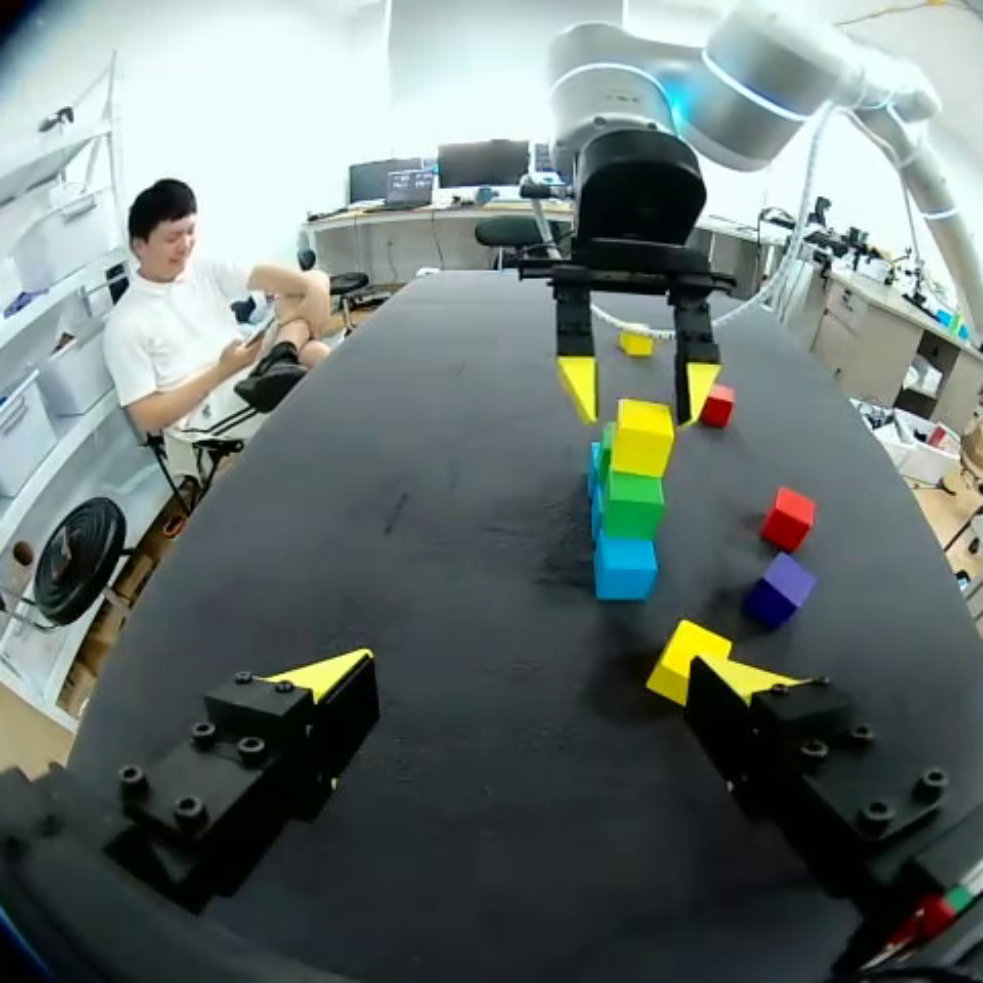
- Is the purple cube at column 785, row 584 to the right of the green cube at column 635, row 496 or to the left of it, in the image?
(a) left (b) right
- b
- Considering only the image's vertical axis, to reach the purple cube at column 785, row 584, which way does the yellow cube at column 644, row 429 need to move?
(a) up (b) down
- b
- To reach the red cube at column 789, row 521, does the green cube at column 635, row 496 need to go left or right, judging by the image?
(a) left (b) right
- b
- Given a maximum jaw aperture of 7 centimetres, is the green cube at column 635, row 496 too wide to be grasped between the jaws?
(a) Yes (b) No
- b
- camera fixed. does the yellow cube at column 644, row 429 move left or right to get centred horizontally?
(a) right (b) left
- b
